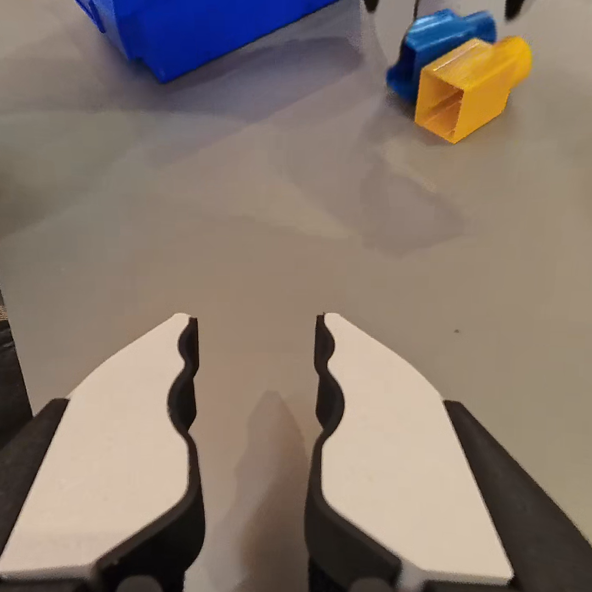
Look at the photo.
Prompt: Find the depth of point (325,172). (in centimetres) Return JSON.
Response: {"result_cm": 27.2}

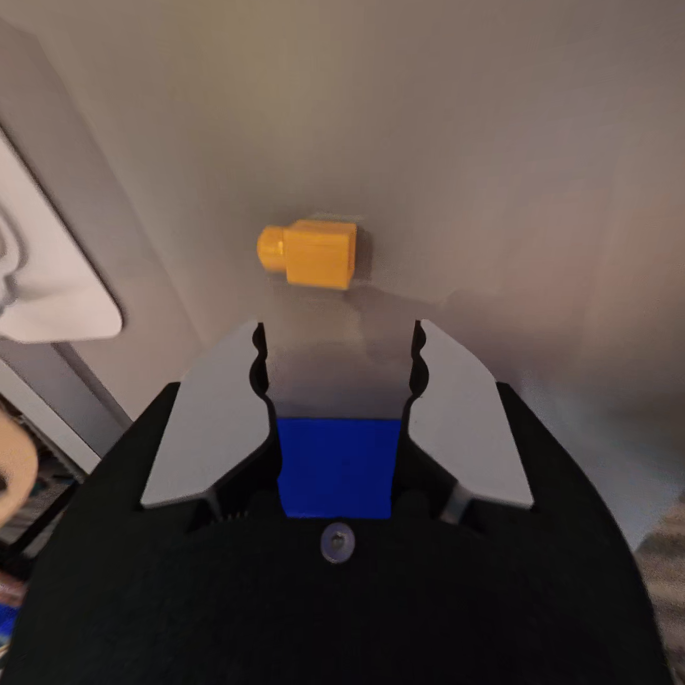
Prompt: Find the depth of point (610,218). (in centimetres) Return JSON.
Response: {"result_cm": 15.8}

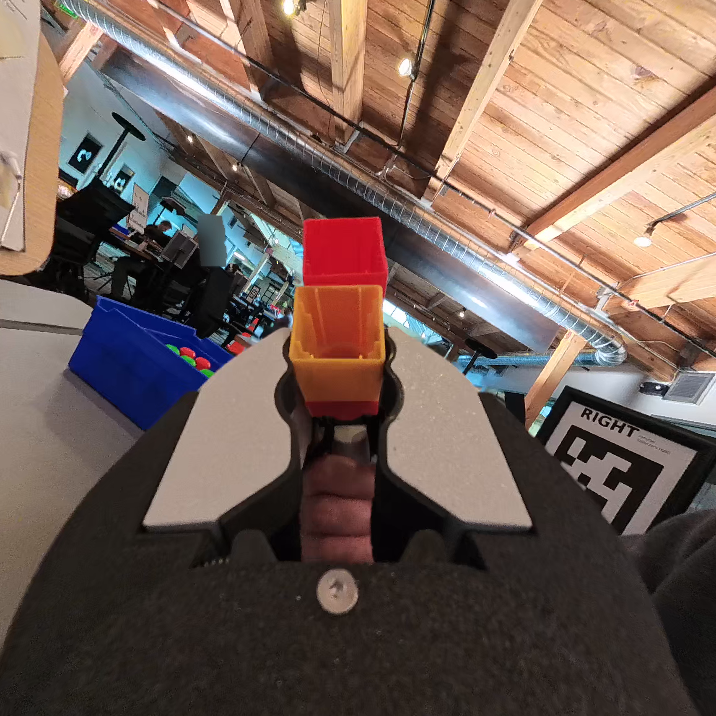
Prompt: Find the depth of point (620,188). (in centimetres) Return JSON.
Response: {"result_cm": 262.2}

